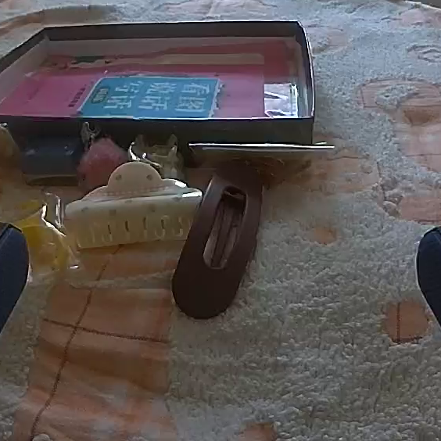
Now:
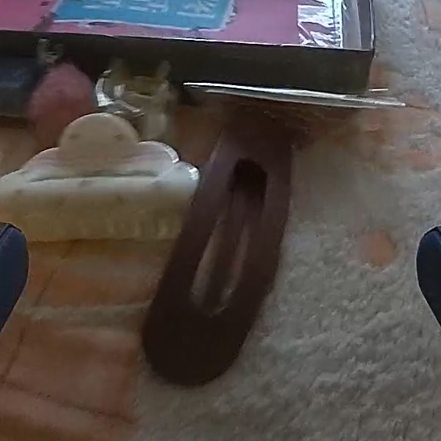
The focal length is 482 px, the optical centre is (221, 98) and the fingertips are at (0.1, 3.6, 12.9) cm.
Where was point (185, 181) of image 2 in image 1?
[194, 197]
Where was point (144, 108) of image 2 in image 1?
[161, 163]
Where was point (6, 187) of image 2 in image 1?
[74, 208]
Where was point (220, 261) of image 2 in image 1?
[218, 245]
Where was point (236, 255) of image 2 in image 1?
[228, 242]
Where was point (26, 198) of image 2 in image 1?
[89, 213]
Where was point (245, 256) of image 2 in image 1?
[234, 241]
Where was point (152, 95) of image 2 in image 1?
[165, 155]
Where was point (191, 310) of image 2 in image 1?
[203, 268]
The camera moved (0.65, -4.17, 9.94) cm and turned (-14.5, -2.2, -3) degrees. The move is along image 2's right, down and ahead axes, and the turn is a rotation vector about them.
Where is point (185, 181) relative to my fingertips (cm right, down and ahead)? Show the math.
Same point in image 1: (194, 197)
Lens distortion: small
Without the rotation = (194, 197) rotated by (14.5, 2.2, 3) degrees = (211, 73)
Disparity in y = 73 - 181 = -108 px
Pixels from centre = 73 - 98 = -25 px
Depth = (focal length × move down - pixels from centre × move ahead) / disparity = (482 × (-4.17) - (-25) × 9.94) / (-108) = (-2009.94 - (-248.5)) / (-108) = -1761.44 / (-108) = 16.3 cm
Right of the camera = (x - centre x) × depth / focal length = (185 - 221) × 16.3 / 482 = -1.2 cm
Down from the camera = (y - centre y) × depth / focal length = (181 - 98) × 16.3 / 482 = 2.8 cm
Offset = (right, down, depth) - fingertips = (-1.2, 2.8, 16.3) - (0.1, 3.6, 12.9) = (-1.3, -0.8, 3.4) cm
Would the fingertips close on that exact spot? no
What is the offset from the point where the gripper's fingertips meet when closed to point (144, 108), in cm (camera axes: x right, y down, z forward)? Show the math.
Same point in image 1: (161, 163)
Lens distortion: small
Without the rotation = (161, 163) rotated by (14.5, 2.2, 3) degrees = (180, 38)
Disparity in y = 38 - 108 = -70 px
Pixels from centre = 38 - 98 = -60 px
Depth = (focal length × move down - pixels from centre × move ahead) / disparity = (482 × (-4.17) - (-60) × 9.94) / (-70) = (-2009.94 - (-596.4)) / (-70) = -1413.54 / (-70) = 20.2 cm
Right of the camera = (x - centre x) × depth / focal length = (144 - 221) × 20.2 / 482 = -3.2 cm
Down from the camera = (y - centre y) × depth / focal length = (108 - 98) × 20.2 / 482 = 0.4 cm
Offset = (right, down, depth) - fingertips = (-3.2, 0.4, 20.2) - (0.1, 3.6, 12.9) = (-3.3, -3.2, 7.3) cm
Would the fingertips close on that exact spot? no
